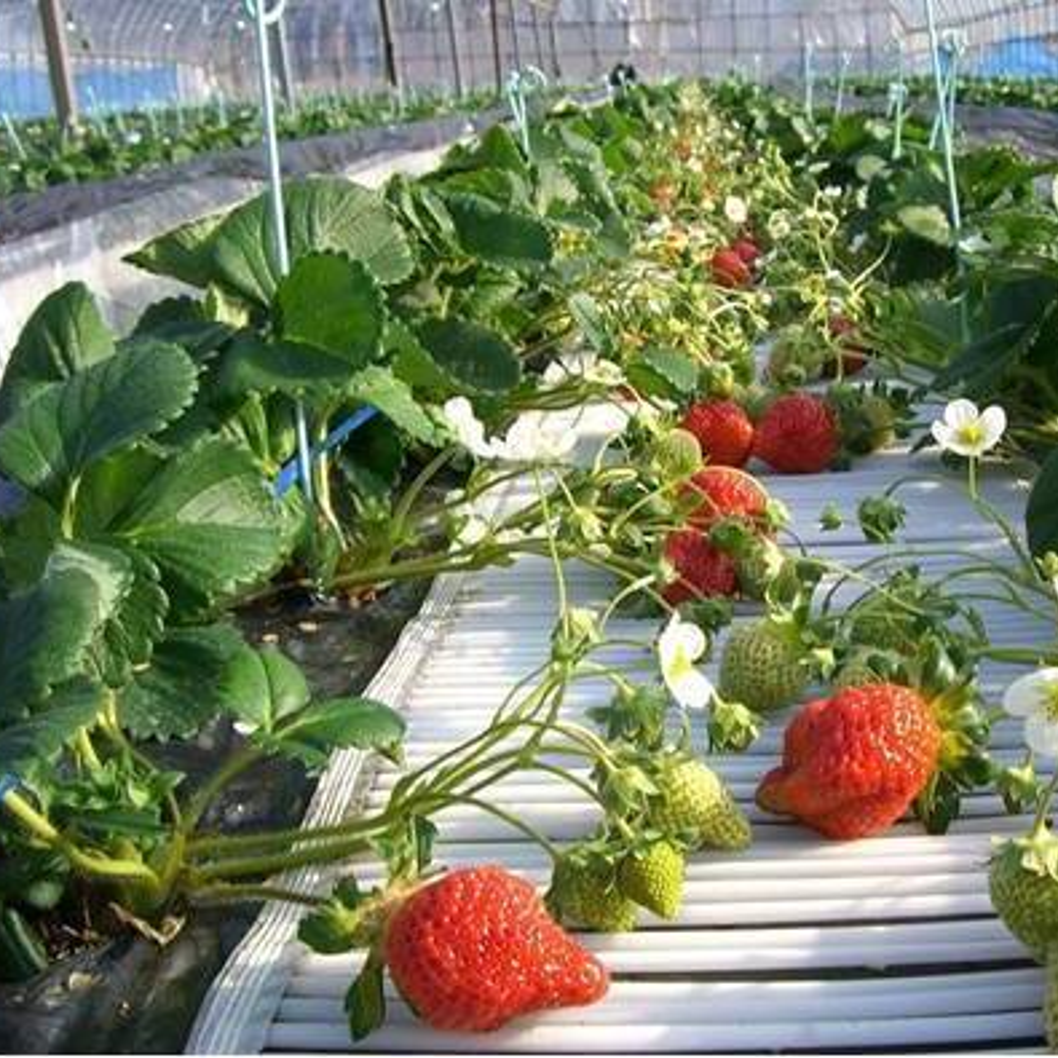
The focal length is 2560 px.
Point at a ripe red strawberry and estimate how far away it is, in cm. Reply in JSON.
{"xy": [486, 954], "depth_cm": 55.5}
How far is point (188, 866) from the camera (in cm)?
63.1
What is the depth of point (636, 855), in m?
0.593
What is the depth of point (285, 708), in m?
0.628
